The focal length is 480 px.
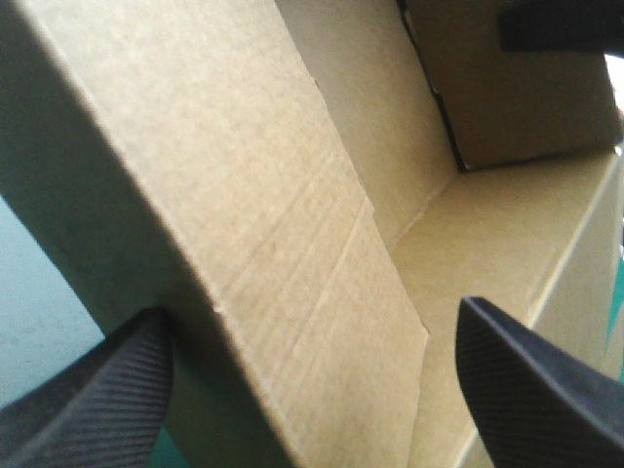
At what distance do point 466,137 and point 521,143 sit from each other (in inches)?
1.43

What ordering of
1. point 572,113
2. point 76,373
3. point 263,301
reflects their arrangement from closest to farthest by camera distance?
point 76,373 → point 263,301 → point 572,113

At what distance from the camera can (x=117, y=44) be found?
104mm

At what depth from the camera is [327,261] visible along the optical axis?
0.151m

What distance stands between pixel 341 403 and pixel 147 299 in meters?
0.061

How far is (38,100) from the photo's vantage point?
4.13 inches

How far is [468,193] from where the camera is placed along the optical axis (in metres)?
0.314

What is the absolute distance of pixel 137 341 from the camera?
99 mm

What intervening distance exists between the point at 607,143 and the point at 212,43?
242 mm

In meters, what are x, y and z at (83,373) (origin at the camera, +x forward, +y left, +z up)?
(0.086, 0.040, -0.029)

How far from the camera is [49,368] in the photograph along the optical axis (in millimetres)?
306

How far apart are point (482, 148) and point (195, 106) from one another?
0.837 feet

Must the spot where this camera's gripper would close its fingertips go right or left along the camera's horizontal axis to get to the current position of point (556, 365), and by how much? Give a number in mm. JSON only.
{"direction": "right", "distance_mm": 41}

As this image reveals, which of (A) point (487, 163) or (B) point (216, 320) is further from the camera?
(A) point (487, 163)

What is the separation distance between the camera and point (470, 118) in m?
0.320

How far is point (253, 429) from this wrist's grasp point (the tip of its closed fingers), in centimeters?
2.8

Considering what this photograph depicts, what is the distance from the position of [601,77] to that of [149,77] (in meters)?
0.244

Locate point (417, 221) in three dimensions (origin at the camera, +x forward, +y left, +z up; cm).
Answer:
(30.7, -7.0, -0.8)

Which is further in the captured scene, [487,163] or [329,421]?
[487,163]

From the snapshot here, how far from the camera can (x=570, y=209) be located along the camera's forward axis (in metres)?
0.246

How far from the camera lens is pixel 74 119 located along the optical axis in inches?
3.93

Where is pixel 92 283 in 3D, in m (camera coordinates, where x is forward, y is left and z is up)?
(0.141, 0.063, -0.021)

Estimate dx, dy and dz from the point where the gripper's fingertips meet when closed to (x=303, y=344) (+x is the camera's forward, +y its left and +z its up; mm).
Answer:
(9, 3, -5)

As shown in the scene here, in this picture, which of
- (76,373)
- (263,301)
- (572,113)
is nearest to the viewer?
(76,373)

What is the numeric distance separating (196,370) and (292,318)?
0.092 feet

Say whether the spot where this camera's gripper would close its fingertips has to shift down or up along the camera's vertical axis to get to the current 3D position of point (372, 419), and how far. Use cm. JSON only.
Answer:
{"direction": "down", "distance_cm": 3.3}

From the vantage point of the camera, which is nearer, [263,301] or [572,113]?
[263,301]
